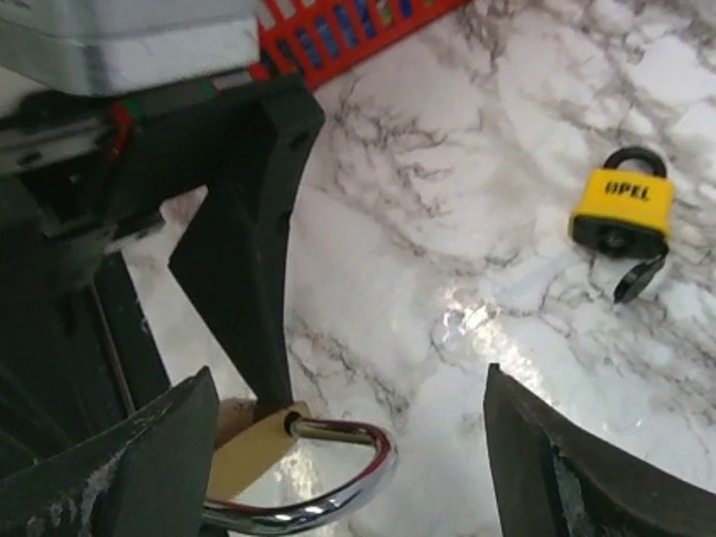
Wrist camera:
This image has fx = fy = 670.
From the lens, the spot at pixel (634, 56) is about 0.41 meters away.
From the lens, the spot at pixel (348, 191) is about 0.44 meters away.
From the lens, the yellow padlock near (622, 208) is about 0.33 meters away.
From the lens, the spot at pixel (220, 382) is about 0.40 meters away.
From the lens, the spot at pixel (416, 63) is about 0.47 meters away.
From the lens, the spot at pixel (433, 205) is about 0.41 meters away.
